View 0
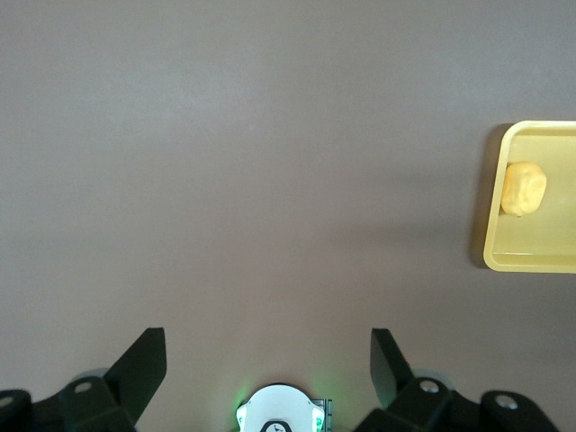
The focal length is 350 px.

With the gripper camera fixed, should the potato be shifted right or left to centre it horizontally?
left
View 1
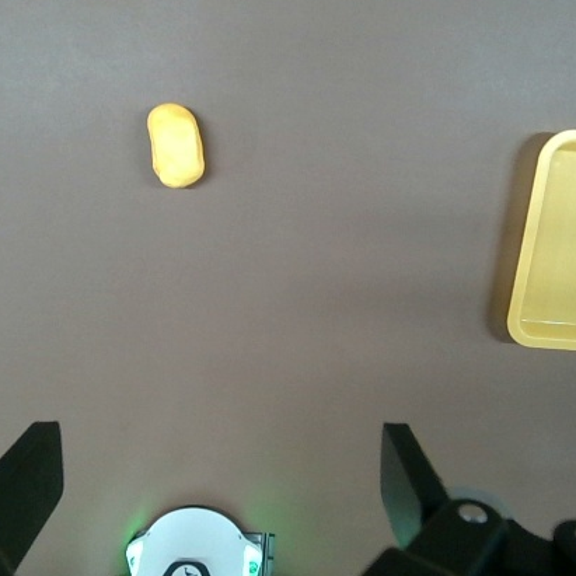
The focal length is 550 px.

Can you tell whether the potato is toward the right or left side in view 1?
left
